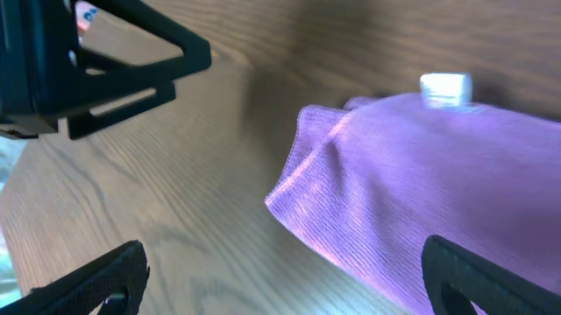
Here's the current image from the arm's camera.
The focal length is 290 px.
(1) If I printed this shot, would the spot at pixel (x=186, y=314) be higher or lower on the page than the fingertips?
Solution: lower
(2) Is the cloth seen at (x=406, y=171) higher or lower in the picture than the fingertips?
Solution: higher
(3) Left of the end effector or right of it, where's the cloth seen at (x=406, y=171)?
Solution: right
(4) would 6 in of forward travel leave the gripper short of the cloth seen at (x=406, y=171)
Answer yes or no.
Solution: no
